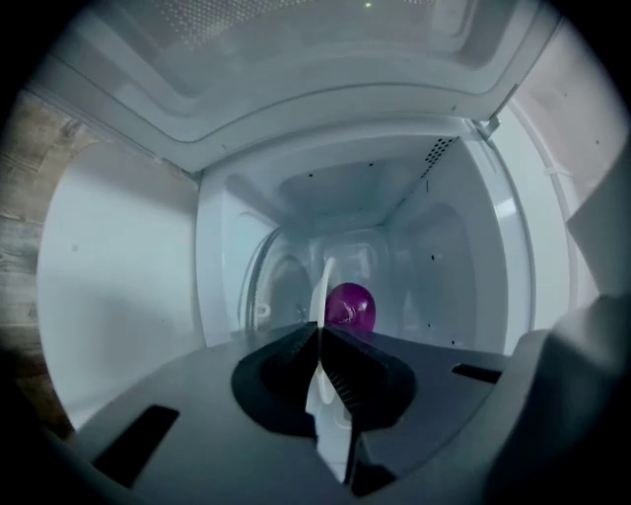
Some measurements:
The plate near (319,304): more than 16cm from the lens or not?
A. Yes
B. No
B
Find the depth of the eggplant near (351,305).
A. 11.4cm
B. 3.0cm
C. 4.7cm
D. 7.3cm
A
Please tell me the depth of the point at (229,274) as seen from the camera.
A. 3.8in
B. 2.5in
A
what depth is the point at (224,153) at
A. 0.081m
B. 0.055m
A
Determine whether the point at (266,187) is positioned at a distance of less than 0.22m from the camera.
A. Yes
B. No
A
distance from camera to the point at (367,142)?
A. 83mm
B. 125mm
A
